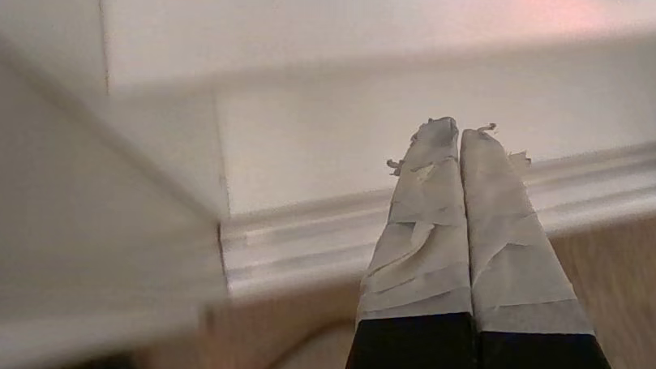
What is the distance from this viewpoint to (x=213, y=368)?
764 millimetres

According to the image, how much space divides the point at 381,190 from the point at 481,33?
1.459ft

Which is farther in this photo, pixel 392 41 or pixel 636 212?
pixel 636 212

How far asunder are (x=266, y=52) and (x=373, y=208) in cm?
46.0

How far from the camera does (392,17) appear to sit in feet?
1.04

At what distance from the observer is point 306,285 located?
0.73m

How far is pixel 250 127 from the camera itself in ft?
2.50

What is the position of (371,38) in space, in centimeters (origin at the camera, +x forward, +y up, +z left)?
(31.2, 8.8, -2.7)

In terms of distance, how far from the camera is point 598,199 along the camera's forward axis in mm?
766

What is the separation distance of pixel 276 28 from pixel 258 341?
559 mm

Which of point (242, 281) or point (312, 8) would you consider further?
point (242, 281)

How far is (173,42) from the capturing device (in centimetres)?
30.7

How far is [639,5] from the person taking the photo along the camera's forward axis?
0.33 m

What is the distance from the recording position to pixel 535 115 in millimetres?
785

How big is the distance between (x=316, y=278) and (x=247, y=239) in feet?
0.35

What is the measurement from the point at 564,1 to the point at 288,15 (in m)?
0.18

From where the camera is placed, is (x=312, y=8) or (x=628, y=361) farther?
(x=628, y=361)

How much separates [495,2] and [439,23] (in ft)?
0.14

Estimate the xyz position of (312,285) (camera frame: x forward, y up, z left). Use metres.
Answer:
(0.727, -0.136, 0.018)

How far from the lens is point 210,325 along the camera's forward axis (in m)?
0.76

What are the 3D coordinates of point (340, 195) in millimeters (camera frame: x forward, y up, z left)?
(745, -14, -20)
